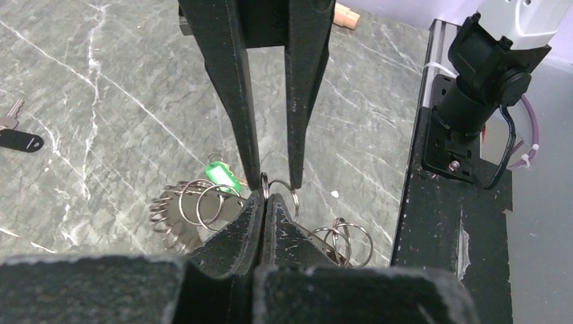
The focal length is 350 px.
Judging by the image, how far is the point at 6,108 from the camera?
0.393 metres

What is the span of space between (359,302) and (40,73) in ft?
1.743

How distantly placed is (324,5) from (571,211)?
0.457 meters

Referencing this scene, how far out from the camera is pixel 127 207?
13.42 inches

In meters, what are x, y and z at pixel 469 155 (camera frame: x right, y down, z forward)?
(0.232, -0.008, 0.440)

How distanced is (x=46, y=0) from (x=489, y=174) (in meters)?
0.692

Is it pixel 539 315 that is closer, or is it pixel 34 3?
pixel 539 315

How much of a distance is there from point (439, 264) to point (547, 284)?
0.372 ft

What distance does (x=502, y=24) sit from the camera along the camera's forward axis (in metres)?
0.344

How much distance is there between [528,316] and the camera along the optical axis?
0.328m

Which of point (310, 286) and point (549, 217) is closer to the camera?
point (310, 286)

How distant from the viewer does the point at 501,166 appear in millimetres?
438

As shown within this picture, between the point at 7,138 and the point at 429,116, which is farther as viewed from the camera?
the point at 429,116

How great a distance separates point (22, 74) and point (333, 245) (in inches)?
17.19

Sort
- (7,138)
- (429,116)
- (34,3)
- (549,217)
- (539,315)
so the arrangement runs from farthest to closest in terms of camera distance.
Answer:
(34,3), (429,116), (549,217), (7,138), (539,315)

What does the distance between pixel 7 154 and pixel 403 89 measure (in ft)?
1.665

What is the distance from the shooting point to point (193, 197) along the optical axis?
35.5 centimetres

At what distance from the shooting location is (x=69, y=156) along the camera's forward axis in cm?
36.6

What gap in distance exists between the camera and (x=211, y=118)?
0.429 m

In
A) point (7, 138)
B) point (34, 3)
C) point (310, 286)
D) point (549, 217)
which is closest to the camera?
point (310, 286)

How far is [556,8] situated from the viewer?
320mm

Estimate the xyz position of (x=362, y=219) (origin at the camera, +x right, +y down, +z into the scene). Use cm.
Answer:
(8.2, 6.2, 37.2)

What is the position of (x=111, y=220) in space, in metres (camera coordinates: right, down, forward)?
(-0.169, 0.056, 0.331)
